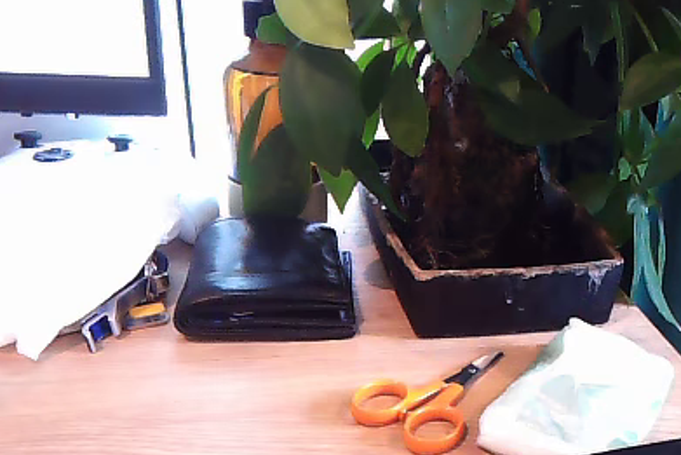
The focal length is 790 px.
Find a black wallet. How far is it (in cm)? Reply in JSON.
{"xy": [269, 279], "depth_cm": 42.1}
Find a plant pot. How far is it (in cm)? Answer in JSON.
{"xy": [521, 298], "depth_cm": 42.1}
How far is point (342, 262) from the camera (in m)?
0.472
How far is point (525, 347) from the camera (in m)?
0.422
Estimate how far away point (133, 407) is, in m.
0.362
